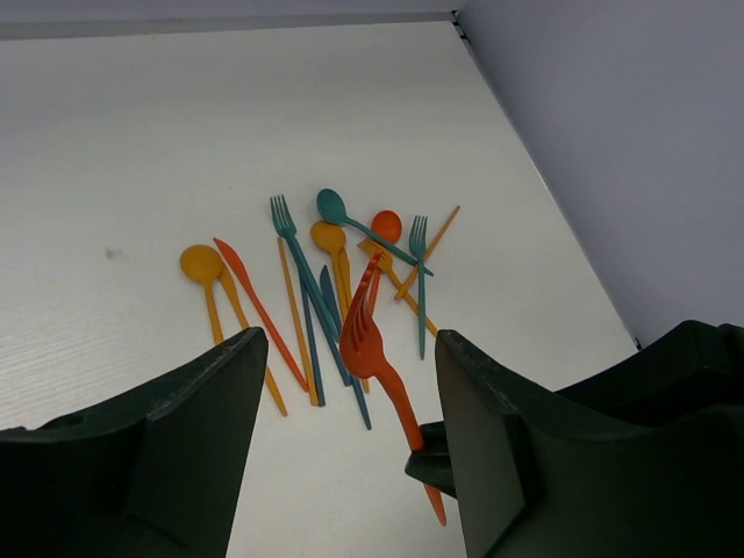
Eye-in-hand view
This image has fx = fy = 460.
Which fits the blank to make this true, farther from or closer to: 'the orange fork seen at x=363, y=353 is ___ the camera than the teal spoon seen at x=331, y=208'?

closer to

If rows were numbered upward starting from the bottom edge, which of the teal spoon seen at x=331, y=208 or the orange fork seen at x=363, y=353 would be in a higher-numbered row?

the teal spoon

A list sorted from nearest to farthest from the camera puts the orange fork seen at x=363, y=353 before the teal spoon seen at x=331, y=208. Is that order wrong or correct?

correct

